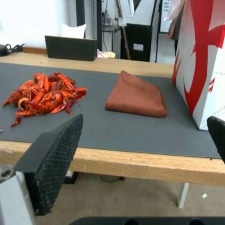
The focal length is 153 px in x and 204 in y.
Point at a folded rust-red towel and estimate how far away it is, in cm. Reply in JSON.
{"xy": [136, 95], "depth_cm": 41.1}
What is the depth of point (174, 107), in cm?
41.4
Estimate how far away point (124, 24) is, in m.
2.52
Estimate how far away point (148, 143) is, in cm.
28.6
